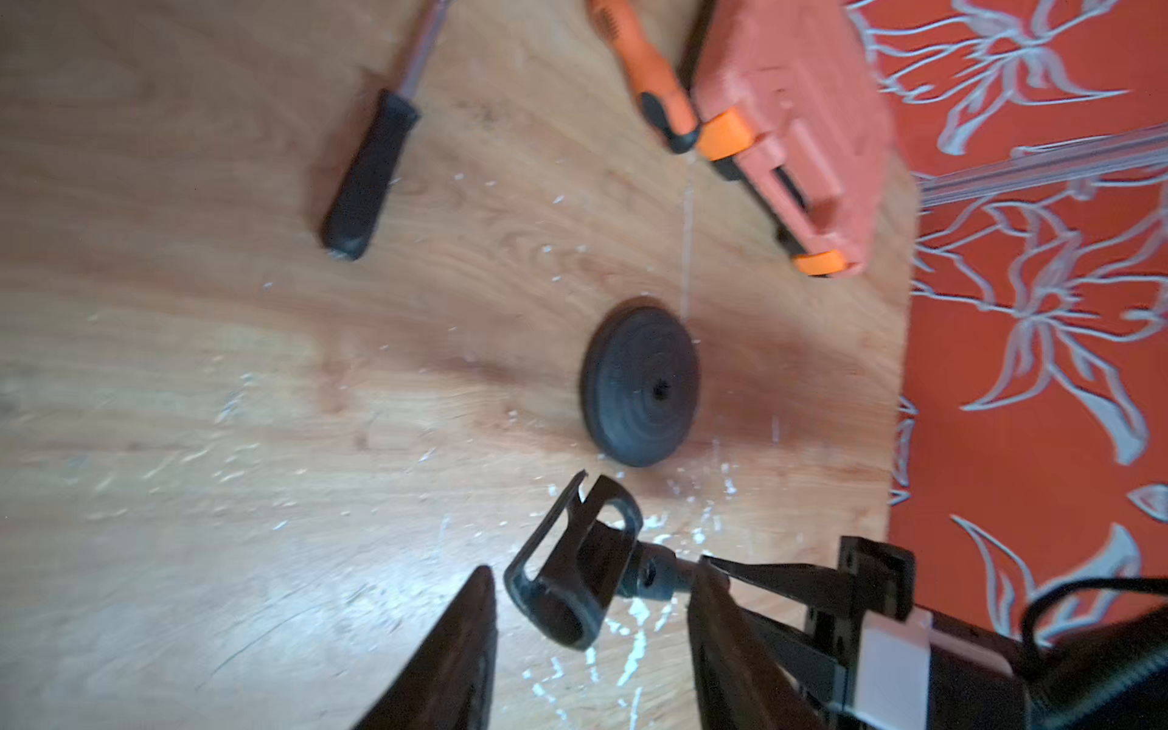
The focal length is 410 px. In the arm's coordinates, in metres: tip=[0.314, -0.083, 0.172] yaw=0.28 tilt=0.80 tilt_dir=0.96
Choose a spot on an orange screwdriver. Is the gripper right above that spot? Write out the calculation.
Orange screwdriver: pixel (659, 95)
Spot straight below the gripper: (409, 456)
Offset right in the picture ~ 0.154 m
Offset up in the picture ~ 0.215 m
Picture right, in the arm's axes = (cos(yaw), sin(yaw)) = (cos(0.28), sin(0.28)) = (0.961, 0.276)
Picture up, in the arm's axes = (-sin(yaw), cos(yaw)) = (-0.276, 0.961)
Move = offset right * picture right + offset up * picture up = 0.154 * (0.961, 0.276) + 0.215 * (-0.276, 0.961) = (0.089, 0.249) m
New position = tip + move = (0.314, -0.083) + (0.089, 0.249) = (0.403, 0.166) m
Distance to move = sqrt(0.089**2 + 0.249**2) = 0.264 m
Lined up (within 0.02 m)? 0.264 >= 0.02, so no
